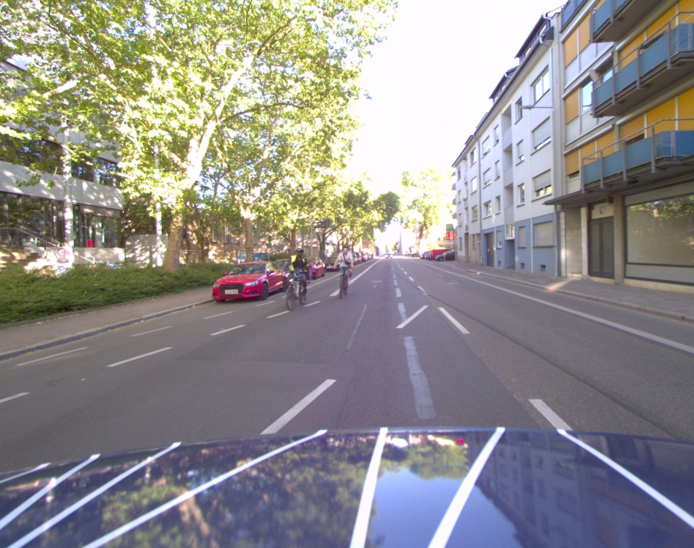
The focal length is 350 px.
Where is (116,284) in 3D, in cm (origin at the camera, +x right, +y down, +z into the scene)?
(-755, 30, 1258)

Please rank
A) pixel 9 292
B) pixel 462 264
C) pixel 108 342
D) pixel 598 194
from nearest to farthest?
pixel 108 342 < pixel 9 292 < pixel 598 194 < pixel 462 264

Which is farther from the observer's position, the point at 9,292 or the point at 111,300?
the point at 111,300

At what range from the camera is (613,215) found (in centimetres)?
1223

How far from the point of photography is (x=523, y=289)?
1418 centimetres

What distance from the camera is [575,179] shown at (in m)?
15.2

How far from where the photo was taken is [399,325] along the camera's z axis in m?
7.92

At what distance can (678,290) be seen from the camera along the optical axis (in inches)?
371

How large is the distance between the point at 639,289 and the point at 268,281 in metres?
13.4

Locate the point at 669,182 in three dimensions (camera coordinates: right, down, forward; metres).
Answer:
(9.92, -2.81, 9.36)

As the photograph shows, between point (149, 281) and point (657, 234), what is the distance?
19.2 m

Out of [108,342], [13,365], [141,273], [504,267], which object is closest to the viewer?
[13,365]

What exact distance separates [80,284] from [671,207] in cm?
2044

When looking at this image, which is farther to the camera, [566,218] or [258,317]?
[566,218]

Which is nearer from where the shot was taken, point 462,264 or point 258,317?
point 258,317

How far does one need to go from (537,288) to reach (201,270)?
1651 centimetres

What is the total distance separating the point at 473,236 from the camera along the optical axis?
114ft

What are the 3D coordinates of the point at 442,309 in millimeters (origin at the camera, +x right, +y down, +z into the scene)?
(2848, 995, 9816)

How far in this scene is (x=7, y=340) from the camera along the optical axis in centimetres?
833

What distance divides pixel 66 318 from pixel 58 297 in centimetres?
65

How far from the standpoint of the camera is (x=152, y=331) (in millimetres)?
9217

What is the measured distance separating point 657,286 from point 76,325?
1701 cm

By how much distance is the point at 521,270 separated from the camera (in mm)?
21683
